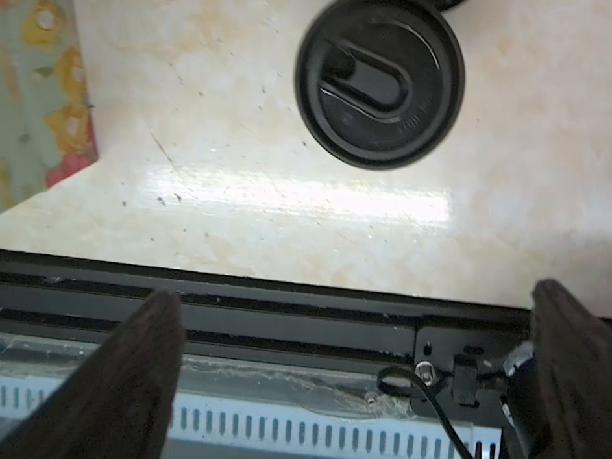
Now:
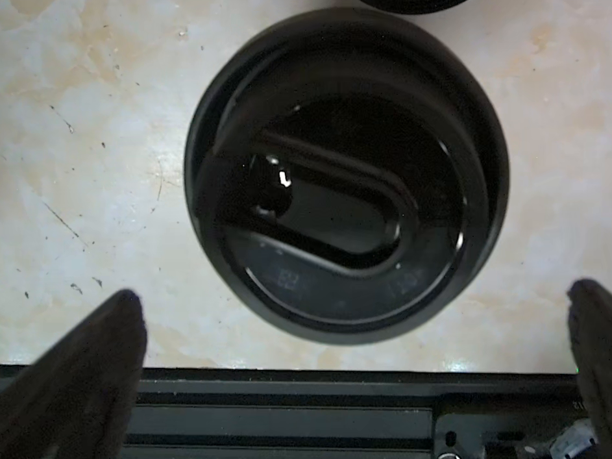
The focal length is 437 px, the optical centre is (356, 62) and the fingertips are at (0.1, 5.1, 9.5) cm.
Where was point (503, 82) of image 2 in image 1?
[478, 74]
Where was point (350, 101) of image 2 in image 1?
[386, 27]
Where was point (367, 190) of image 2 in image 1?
[392, 71]
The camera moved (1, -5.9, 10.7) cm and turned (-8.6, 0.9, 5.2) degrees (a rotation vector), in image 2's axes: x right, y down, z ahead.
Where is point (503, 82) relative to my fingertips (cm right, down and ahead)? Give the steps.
Match in image 1: (478, 74)
Lens distortion: small
Without the rotation = (478, 74) rotated by (8.6, -0.9, -5.2) degrees = (469, -3)
Shift in y = -3 - 82 = -85 px
Pixels from centre = -3 - 62 = -65 px
Depth = (focal length × move down - pixels from centre × move ahead) / shift = (437 × (-5.9) - (-65) × 10.7) / (-85) = (-2578.3 - (-695.5)) / (-85) = -1882.8 / (-85) = 22.2 cm
Right of the camera = (x - centre x) × depth / focal length = (503 - 356) × 22.2 / 437 = 7.5 cm
Down from the camera = (y - centre y) × depth / focal length = (82 - 62) × 22.2 / 437 = 1.0 cm
Offset = (right, down, depth) - fingertips = (7.5, 1.0, 22.2) - (0.1, 5.1, 9.5) = (7.4, -4.1, 12.7) cm
Would closing now pinch that exact spot? no
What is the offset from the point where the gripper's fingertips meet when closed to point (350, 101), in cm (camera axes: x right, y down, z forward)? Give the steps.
Match in image 1: (386, 27)
Lens distortion: small
Without the rotation = (386, 27) rotated by (8.6, -0.9, -5.2) degrees = (373, -43)
Shift in y = -43 - 101 = -144 px
Pixels from centre = -43 - 62 = -105 px
Depth = (focal length × move down - pixels from centre × move ahead) / shift = (437 × (-5.9) - (-105) × 10.7) / (-144) = (-2578.3 - (-1123.5)) / (-144) = -1454.8 / (-144) = 10.1 cm
Right of the camera = (x - centre x) × depth / focal length = (350 - 356) × 10.1 / 437 = -0.1 cm
Down from the camera = (y - centre y) × depth / focal length = (101 - 62) × 10.1 / 437 = 0.9 cm
Offset = (right, down, depth) - fingertips = (-0.1, 0.9, 10.1) - (0.1, 5.1, 9.5) = (-0.2, -4.2, 0.6) cm
Would closing now pinch that exact spot? no
